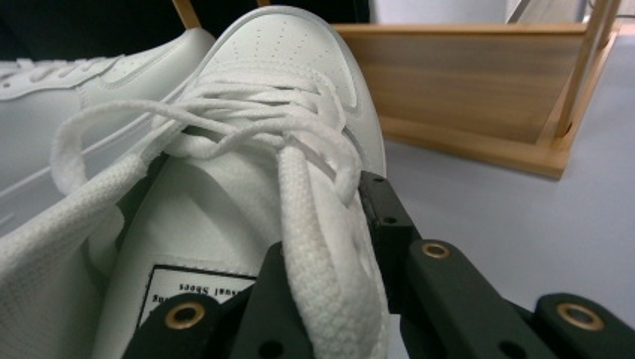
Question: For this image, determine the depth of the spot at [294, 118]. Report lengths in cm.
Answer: Approx. 9.7 centimeters.

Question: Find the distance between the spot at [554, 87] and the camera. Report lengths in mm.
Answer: Approx. 282 millimeters.

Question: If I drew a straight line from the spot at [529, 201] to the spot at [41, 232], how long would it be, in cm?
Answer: Approx. 24.7 centimeters.

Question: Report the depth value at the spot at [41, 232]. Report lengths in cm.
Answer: Approx. 7.1 centimeters.

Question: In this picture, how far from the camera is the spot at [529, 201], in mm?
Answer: Approx. 214 millimeters.

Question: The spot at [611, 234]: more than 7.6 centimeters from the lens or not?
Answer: Yes.

